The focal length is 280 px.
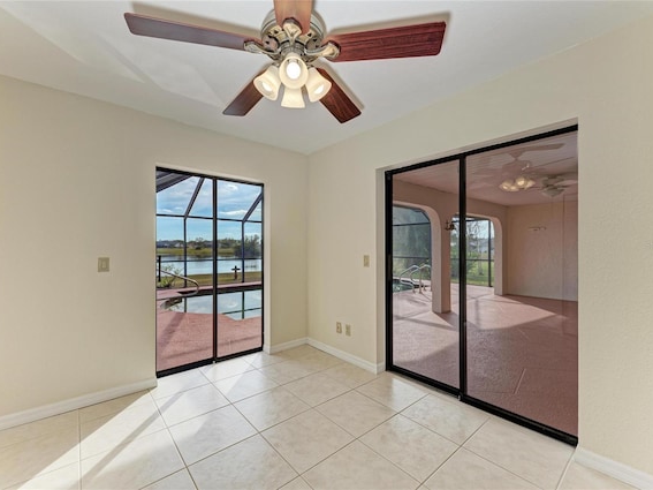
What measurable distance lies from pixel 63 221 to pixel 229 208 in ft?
5.08

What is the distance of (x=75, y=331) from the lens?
2303mm

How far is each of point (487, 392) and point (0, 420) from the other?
381 centimetres

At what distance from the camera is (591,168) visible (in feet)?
5.88

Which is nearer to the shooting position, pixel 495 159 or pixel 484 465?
pixel 484 465

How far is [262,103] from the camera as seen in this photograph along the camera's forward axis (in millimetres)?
2493

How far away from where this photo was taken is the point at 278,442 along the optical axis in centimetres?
194

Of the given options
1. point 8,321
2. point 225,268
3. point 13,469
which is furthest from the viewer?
point 225,268

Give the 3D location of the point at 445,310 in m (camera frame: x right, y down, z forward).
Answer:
(1.17, 0.65, 2.83)

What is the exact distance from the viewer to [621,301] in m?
1.70

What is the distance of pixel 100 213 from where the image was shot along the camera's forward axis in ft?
7.92

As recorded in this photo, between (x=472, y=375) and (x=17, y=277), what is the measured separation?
3.81 m

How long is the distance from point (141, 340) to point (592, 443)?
352 cm

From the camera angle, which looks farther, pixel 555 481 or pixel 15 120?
pixel 15 120

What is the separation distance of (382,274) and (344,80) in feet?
6.26

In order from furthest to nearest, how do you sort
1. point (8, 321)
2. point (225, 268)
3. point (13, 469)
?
point (225, 268) → point (8, 321) → point (13, 469)

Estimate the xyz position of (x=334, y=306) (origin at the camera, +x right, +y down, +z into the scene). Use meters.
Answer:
(0.09, 0.76, 3.54)

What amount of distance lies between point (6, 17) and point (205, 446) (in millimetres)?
2849

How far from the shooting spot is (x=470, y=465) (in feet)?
5.81

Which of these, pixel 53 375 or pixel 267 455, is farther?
pixel 53 375

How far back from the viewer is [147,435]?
198cm

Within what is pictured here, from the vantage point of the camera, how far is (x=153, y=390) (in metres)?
2.61

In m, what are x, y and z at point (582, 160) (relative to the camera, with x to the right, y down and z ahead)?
(1.61, -0.53, 1.83)
